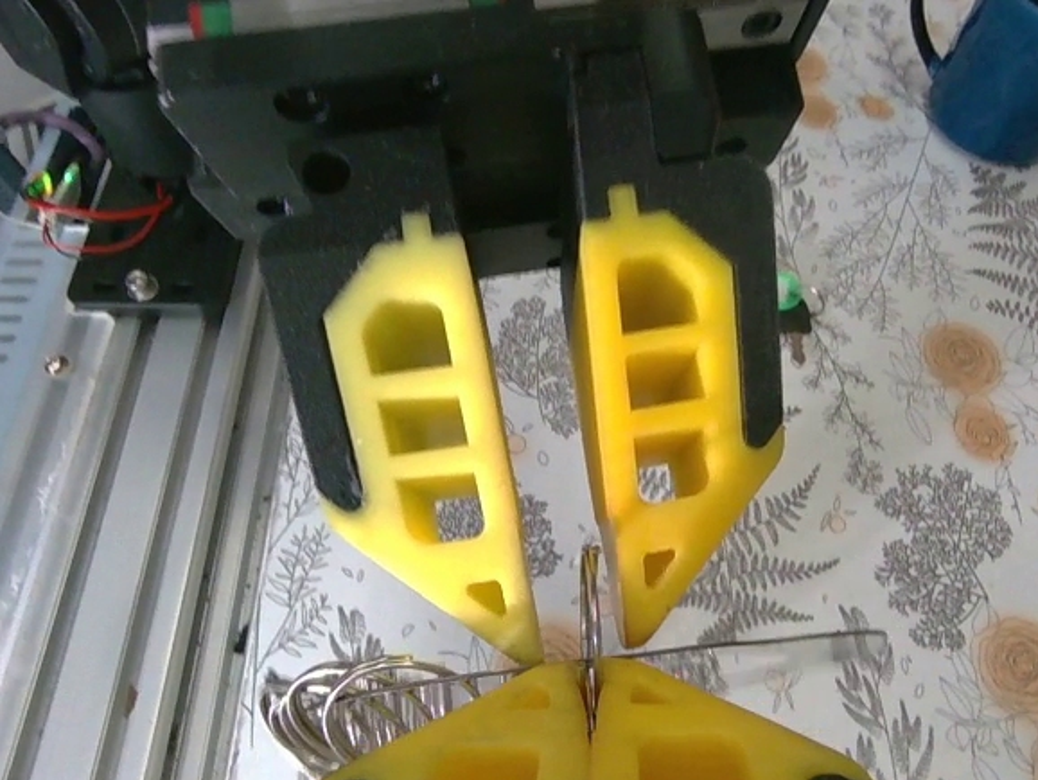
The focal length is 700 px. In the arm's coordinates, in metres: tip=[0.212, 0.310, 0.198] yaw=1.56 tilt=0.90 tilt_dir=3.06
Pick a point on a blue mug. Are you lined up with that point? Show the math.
Blue mug: pixel (1028, 70)
Where the gripper would land if lowered straight down: (542, 749)
Gap right in the picture ≈ 0.239 m
Gap up in the picture ≈ 0.305 m
Picture right, in the arm's axes = (cos(yaw), sin(yaw)) = (cos(1.56), sin(1.56)) = (0.011, 1.000)
Picture up, in the arm's axes = (-sin(yaw), cos(yaw)) = (-1.000, 0.011)
Move = gap right × picture right + gap up × picture up = 0.239 × (0.011, 1.000) + 0.305 × (-1.000, 0.011) = (-0.302, 0.242) m
New position = tip + move = (0.212, 0.310) + (-0.302, 0.242) = (-0.090, 0.552) m
Length of the move = √((-0.302)² + 0.242²) = 0.387 m
Lined up (within 0.02 m)? 0.387 ≥ 0.02, so no
